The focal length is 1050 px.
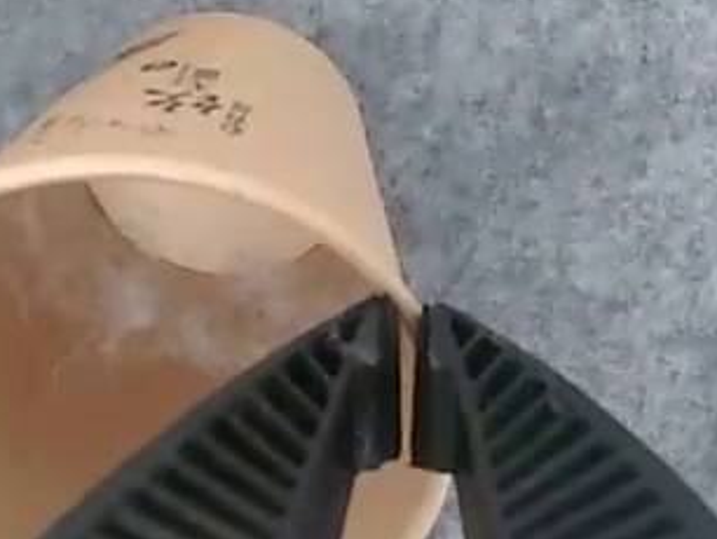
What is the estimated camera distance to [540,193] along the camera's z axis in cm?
23.1

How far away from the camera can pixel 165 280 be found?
0.202m

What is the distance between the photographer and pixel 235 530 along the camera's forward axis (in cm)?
9.7

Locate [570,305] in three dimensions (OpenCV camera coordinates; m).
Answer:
(0.047, 0.008, 0.235)

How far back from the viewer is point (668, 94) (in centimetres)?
23.8

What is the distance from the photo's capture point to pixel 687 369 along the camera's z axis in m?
0.243

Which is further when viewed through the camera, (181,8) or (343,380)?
(181,8)

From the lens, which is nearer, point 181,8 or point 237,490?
point 237,490

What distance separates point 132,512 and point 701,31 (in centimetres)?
19.0

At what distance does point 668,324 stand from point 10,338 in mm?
143

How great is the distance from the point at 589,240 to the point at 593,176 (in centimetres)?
1.4

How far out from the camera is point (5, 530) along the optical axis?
0.507 ft

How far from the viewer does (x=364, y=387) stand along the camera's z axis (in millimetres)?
121

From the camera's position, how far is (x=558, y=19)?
229 millimetres

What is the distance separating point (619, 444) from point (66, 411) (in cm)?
10.0

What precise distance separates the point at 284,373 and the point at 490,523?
0.031 metres

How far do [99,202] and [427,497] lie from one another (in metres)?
0.089

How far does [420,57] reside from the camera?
0.222m

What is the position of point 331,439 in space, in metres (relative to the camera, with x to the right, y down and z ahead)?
(-0.003, 0.017, 0.111)

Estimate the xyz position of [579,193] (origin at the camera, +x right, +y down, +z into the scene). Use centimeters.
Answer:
(5.0, -1.7, 23.4)
